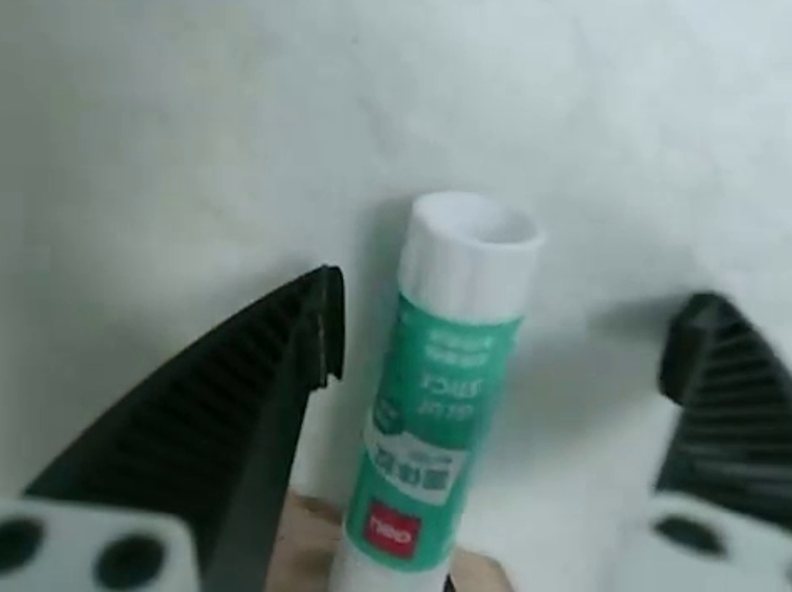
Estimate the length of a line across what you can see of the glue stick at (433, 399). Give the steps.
Actual size ≈ 2.1 cm
Opposite edges: (378, 387), (492, 412)
Apparent size = √((492 - 378)² + (412 - 387)²) = 117 px
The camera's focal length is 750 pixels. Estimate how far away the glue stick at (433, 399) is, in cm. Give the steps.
Depth = focal length · actual size / apparent size = 750 · 2.1 / 117 = 13.5 cm
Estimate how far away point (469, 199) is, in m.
0.134
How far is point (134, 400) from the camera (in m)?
0.099
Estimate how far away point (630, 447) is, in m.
0.153
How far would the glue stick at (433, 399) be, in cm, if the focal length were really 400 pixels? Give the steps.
Depth = focal length · actual size / apparent size = 400 · 2.1 / 117 = 7.2 cm
